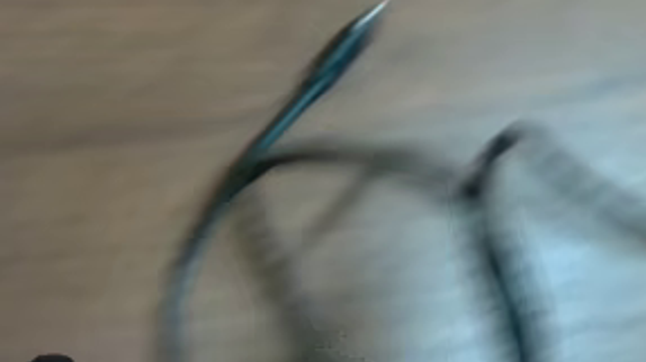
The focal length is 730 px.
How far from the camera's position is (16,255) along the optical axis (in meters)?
0.230

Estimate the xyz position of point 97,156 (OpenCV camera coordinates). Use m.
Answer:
(-0.067, -0.008, 0.235)

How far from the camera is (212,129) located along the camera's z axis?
9.36 inches

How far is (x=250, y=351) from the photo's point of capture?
227 millimetres

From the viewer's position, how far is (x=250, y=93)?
9.45 inches

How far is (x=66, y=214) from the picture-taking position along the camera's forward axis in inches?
9.14

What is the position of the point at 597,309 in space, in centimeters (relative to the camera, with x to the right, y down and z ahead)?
(9.0, 4.2, 23.1)

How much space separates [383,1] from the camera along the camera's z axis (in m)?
0.247

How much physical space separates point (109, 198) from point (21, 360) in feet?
0.166

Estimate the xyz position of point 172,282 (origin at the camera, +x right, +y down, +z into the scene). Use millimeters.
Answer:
(-43, 30, 230)

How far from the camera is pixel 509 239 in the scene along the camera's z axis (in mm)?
234

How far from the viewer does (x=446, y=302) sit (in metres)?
0.231

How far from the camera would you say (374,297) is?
0.231 metres

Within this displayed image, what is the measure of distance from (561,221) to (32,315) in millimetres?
163

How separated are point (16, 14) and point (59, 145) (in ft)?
0.144

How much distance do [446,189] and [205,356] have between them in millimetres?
89

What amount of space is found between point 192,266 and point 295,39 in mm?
79

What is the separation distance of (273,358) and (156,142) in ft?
0.246
